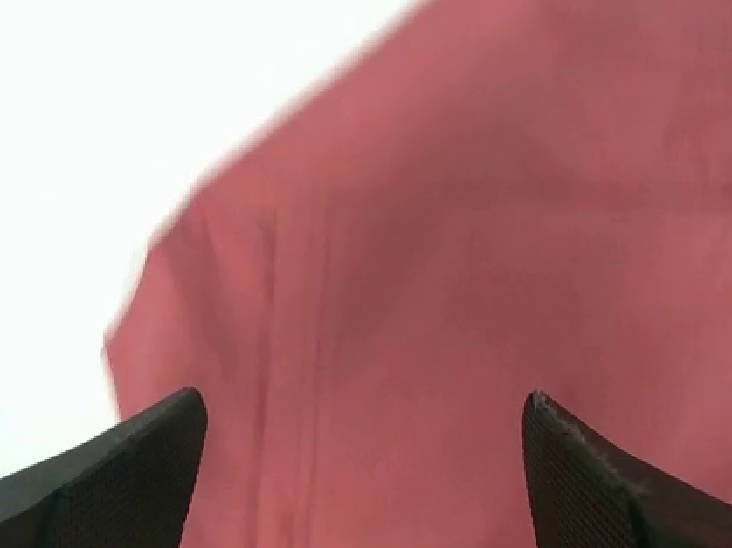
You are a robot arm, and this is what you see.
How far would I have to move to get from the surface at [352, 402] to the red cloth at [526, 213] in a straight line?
It comes to 10.0 cm.
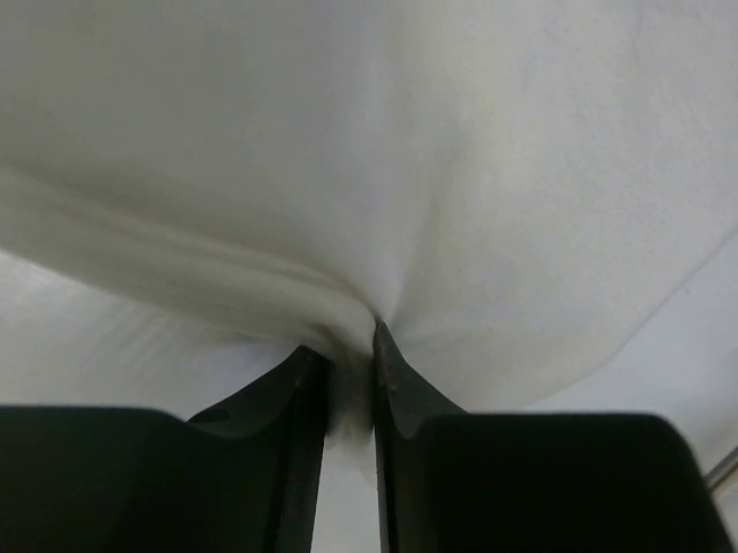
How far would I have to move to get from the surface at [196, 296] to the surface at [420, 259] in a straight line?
It comes to 7.1 cm.
